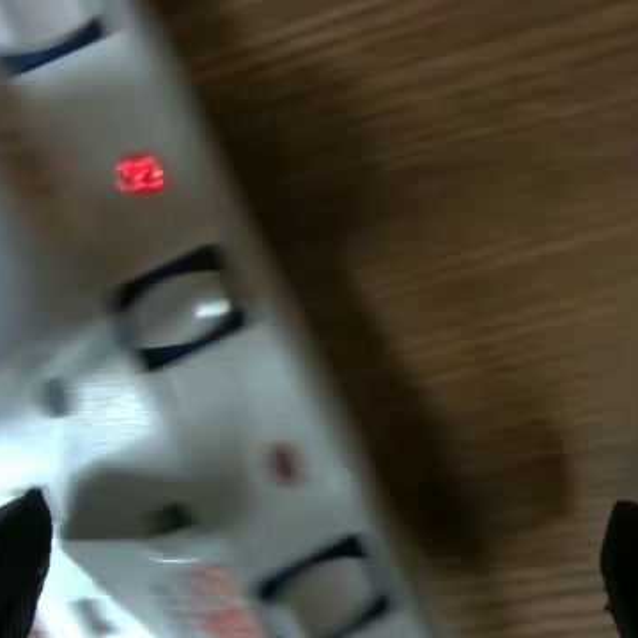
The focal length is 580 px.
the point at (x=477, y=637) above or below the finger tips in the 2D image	below
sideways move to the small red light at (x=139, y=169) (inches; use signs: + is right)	-1.2
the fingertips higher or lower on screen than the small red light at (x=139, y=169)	lower
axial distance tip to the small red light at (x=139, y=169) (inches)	0.9
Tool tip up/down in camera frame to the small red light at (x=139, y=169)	up
